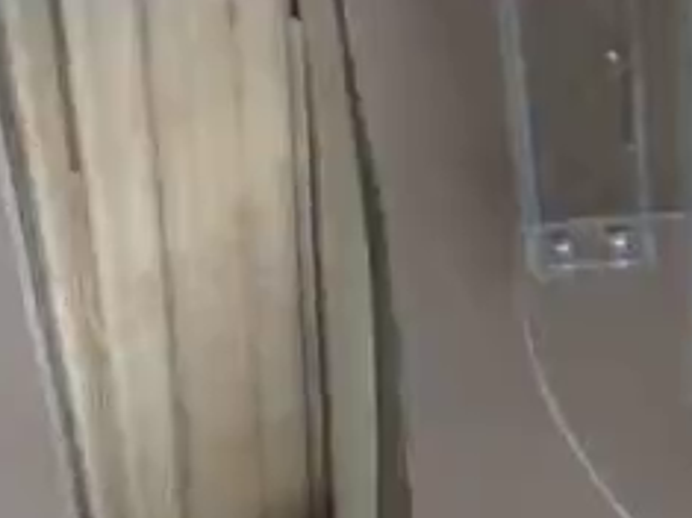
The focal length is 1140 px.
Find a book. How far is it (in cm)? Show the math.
Position in the image: (201, 425)
Edge pixels: (57, 408), (379, 351)
Span in pixels = √((379 − 57)² + (408 − 351)²) = 327 px
Real span ≈ 2.6 cm
Distance = focal length × real span ÷ span in pixels = 1140 × 2.6 ÷ 327 = 9.1 cm
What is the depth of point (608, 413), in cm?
45.9
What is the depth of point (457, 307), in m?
0.441
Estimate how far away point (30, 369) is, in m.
0.492
